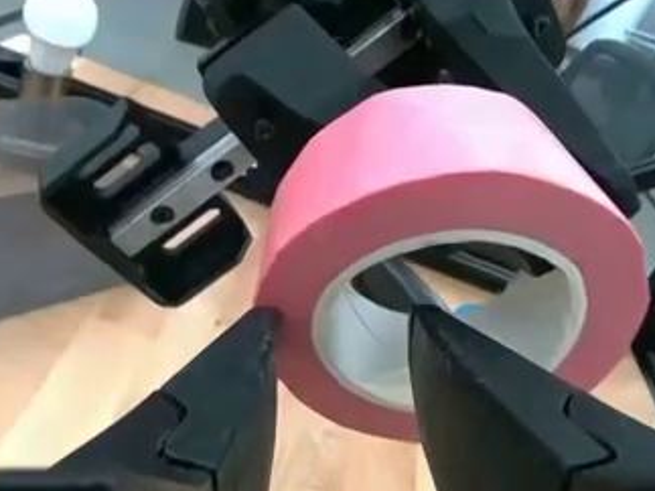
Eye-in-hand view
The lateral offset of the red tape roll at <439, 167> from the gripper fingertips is 0.5 in right.
